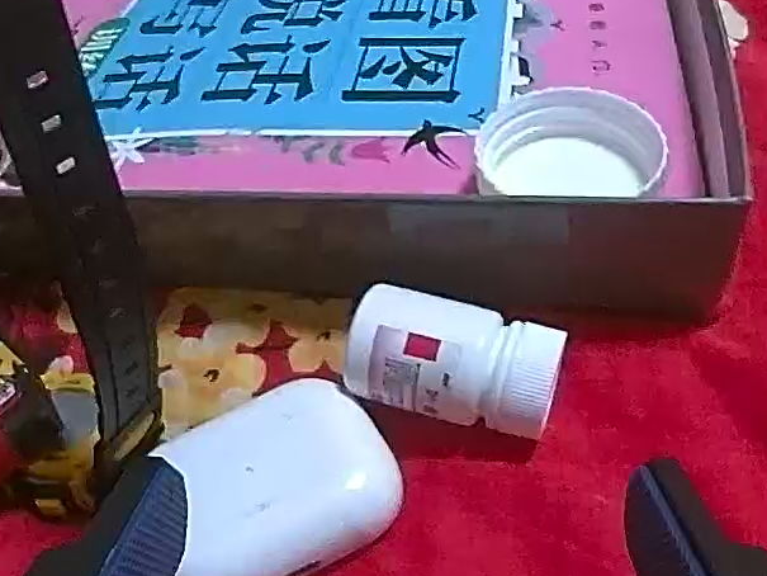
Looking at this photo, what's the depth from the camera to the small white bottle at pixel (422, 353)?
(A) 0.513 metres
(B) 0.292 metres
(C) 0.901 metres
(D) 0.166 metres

D

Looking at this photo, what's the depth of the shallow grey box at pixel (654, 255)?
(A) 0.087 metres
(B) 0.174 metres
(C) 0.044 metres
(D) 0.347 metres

B

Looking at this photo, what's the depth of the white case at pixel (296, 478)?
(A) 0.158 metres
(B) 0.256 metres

A

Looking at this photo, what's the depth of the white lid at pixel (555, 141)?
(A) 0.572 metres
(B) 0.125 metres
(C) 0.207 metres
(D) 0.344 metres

C

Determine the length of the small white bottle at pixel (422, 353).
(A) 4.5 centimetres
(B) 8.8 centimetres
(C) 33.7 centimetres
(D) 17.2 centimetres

A

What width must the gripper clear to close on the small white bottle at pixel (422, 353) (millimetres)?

25 millimetres

